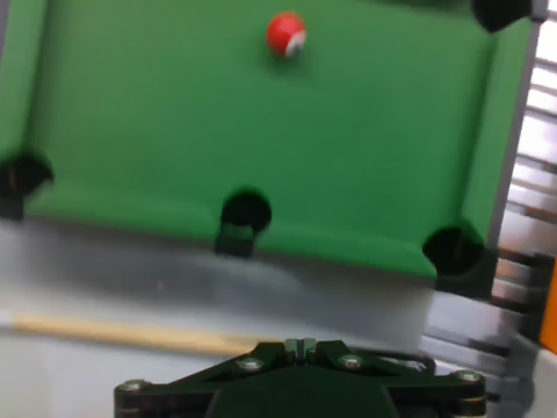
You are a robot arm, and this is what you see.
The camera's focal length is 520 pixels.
distance from camera to the point at column 483, row 200 ... 35 cm
depth at the point at column 58, row 161 ... 35 cm
camera range to the point at column 267, row 213 ... 36 cm
d(the point at column 58, row 161, the point at column 267, row 213) ... 14 cm
range to the point at column 270, row 264 ... 42 cm
the point at column 77, row 271 depth from viewpoint ... 41 cm
